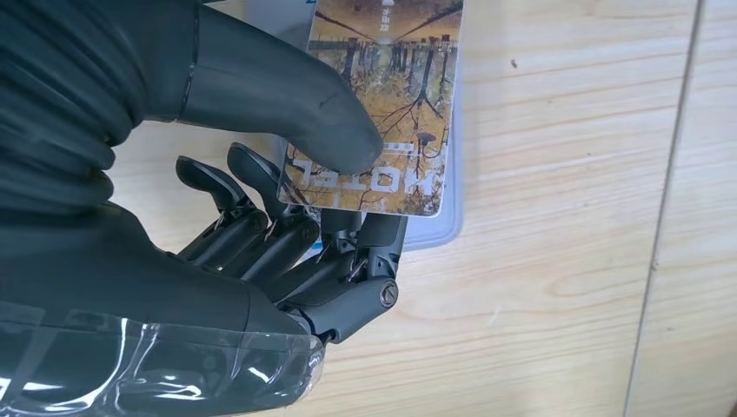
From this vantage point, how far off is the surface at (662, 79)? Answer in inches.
8.1 inches
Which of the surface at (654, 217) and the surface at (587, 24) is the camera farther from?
the surface at (654, 217)
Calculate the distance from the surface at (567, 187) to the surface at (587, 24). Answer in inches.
3.4 inches
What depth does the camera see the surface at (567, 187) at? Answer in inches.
8.7 inches
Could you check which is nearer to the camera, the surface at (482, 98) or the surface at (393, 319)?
the surface at (482, 98)
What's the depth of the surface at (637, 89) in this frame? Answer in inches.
8.1 inches
